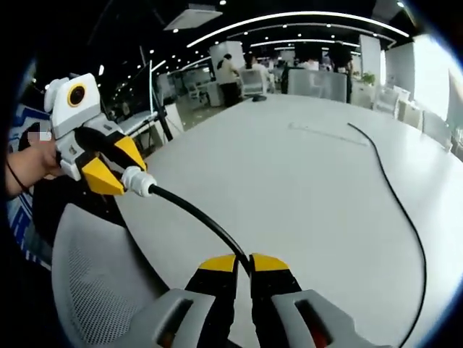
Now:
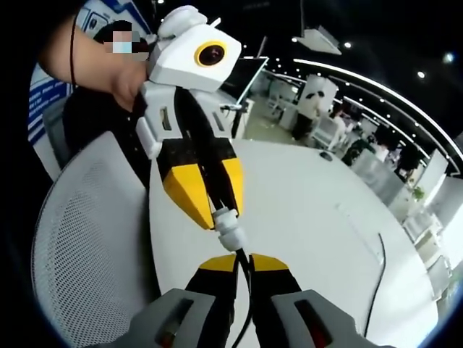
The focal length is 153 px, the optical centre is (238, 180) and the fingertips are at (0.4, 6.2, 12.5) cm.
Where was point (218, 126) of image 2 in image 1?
[107, 129]
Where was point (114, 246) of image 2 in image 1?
[122, 283]
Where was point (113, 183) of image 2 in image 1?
[94, 236]
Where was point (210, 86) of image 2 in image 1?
[92, 112]
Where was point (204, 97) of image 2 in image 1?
[93, 121]
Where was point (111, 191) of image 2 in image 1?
[95, 242]
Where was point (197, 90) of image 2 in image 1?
[87, 121]
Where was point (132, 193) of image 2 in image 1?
[115, 235]
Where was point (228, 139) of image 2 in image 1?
[118, 131]
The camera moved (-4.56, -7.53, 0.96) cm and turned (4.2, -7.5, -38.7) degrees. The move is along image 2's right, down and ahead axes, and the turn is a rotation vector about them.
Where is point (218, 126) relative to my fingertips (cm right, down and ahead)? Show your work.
In image 1: (107, 129)
Lens distortion: too large to triangulate
Depth by eye ≈ 13.3 cm
Right of the camera ≈ -1.8 cm
Down from the camera ≈ -4.9 cm
Offset = (right, down, depth) − fingertips = (-1.8, -4.9, 13.3) − (0.4, 6.2, 12.5) = (-2.2, -11.1, 0.8) cm
Between the fingers? no
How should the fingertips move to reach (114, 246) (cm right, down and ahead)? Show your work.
In image 1: (122, 283)
Lens distortion: too large to triangulate
Depth by eye ≈ 16.4 cm
Right of the camera ≈ -19.3 cm
Down from the camera ≈ 10.2 cm
Offset = (right, down, depth) − fingertips = (-19.3, 10.2, 16.4) − (0.4, 6.2, 12.5) = (-19.7, 4.0, 3.9) cm
Between the fingers? no
